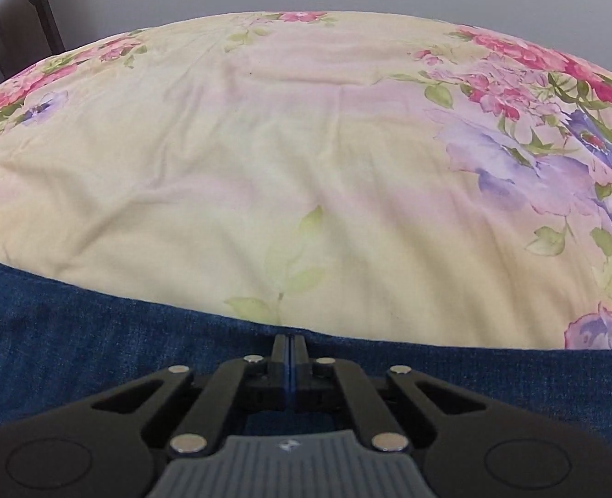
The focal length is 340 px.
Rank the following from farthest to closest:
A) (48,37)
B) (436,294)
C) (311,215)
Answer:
(48,37) > (311,215) > (436,294)

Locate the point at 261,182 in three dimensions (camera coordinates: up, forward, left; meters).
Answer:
(0.039, 0.196, 0.026)

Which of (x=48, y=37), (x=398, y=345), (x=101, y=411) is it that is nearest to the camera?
(x=101, y=411)

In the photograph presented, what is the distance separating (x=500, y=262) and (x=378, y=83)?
179 mm

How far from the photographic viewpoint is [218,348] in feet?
0.423

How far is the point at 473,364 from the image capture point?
11.4 centimetres

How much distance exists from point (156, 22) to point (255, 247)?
1.876 m

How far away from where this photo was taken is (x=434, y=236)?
0.165 meters

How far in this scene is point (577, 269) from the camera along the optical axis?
14.2 cm

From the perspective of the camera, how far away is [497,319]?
5.36 inches

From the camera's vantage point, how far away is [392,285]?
0.153 m

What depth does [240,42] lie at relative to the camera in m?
0.338

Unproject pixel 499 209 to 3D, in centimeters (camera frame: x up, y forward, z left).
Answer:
(2.3, 16.9, -10.8)

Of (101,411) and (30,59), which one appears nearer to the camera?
(101,411)

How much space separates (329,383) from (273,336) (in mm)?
45

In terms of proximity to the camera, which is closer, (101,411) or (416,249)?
(101,411)

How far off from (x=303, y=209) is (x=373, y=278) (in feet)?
0.179

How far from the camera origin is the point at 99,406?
63 mm

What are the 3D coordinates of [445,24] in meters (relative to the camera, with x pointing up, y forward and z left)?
(0.303, 0.360, -0.190)

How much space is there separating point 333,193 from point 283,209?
29 mm

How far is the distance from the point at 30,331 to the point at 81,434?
126 millimetres

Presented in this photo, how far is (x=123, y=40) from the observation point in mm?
454
